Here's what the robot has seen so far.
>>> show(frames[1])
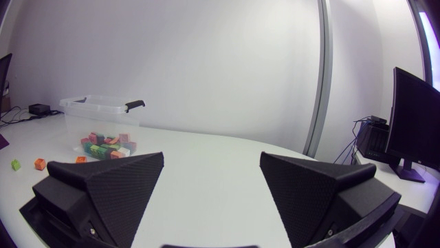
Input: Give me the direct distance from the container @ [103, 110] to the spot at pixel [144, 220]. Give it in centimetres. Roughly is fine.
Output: 28 cm
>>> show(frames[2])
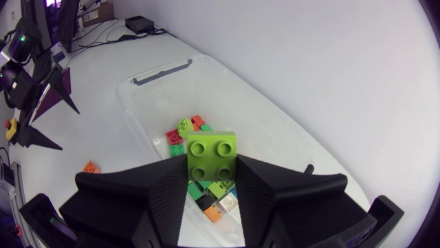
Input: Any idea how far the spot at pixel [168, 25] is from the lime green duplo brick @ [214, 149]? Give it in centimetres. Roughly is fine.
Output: 78 cm
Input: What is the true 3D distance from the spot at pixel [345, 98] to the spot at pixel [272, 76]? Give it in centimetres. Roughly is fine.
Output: 24 cm
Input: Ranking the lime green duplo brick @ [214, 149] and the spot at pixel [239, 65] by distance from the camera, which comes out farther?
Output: the spot at pixel [239, 65]
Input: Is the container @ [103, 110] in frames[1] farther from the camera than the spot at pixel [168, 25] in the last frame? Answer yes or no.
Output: no
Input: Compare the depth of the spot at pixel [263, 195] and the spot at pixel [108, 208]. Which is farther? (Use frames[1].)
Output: the spot at pixel [263, 195]
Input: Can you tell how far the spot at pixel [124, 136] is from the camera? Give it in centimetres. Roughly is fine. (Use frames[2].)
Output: 34 cm
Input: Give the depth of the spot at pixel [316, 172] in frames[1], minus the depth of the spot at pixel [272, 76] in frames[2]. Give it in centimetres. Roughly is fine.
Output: -40 cm
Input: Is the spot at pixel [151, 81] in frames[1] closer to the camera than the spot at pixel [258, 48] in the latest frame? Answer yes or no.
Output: no
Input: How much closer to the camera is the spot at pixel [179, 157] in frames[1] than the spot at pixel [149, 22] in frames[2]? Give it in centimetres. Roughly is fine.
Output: 15 cm
